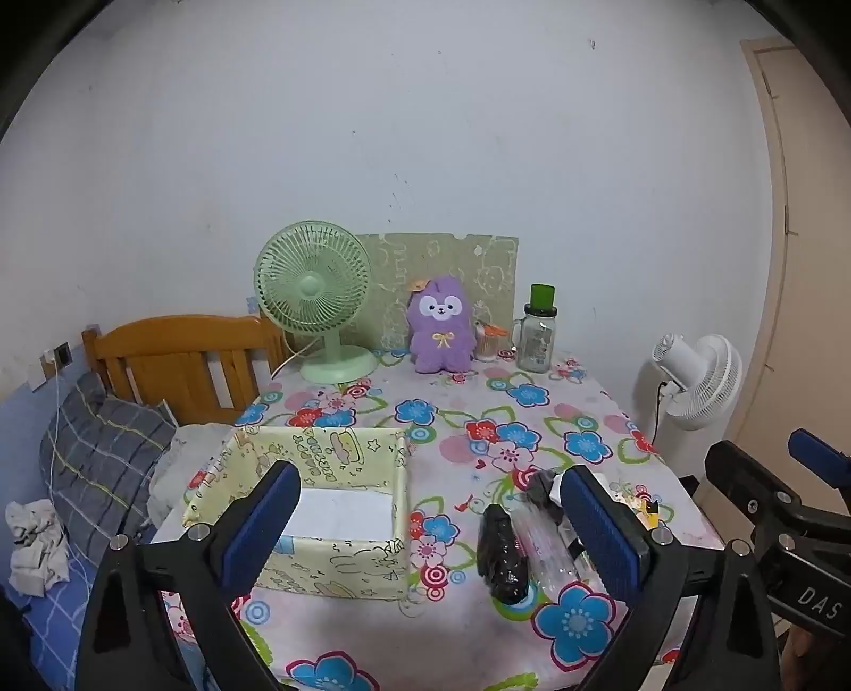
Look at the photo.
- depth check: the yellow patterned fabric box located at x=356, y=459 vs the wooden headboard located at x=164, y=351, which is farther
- The wooden headboard
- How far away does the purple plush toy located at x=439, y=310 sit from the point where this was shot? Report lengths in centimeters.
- Roughly 67.6 centimeters
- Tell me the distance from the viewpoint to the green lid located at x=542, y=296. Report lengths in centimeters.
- Roughly 62.9 centimeters
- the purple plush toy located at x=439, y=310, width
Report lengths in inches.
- Roughly 5.0 inches
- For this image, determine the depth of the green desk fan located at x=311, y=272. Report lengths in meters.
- Roughly 0.502 meters
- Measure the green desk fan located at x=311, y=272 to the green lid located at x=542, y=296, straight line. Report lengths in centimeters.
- Roughly 44.4 centimeters
